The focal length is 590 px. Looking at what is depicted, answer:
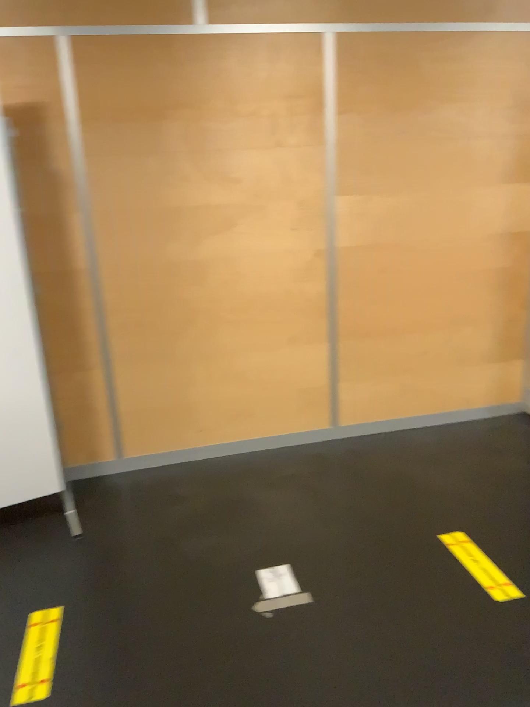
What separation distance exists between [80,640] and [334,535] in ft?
3.41

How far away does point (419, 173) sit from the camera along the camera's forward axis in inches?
117

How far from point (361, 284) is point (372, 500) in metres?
1.11

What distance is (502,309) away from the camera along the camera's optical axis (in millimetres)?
3209

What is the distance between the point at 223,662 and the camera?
5.99 feet

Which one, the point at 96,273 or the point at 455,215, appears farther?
the point at 455,215

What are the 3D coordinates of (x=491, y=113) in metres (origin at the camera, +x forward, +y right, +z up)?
(2.92, 1.13, 1.15)

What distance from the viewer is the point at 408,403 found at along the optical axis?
335 centimetres

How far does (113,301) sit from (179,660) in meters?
1.63

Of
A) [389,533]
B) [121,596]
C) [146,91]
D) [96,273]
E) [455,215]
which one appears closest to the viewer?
[121,596]

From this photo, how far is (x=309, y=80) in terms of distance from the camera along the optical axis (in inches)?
108

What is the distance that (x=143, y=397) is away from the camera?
9.87ft

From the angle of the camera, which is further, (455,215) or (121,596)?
(455,215)

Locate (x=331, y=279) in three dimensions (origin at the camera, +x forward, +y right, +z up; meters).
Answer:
(3.05, 0.35, 0.35)

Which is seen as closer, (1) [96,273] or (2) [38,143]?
(2) [38,143]

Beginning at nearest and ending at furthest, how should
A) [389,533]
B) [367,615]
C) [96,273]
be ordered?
[367,615]
[389,533]
[96,273]

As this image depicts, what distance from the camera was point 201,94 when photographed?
2.67 meters

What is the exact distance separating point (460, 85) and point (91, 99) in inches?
69.3

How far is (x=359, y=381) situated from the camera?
3264mm

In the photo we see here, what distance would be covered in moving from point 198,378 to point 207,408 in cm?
18

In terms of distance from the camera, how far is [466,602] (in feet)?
6.70

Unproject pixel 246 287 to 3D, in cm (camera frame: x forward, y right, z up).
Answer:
(296, -9, 29)

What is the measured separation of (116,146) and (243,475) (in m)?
1.68
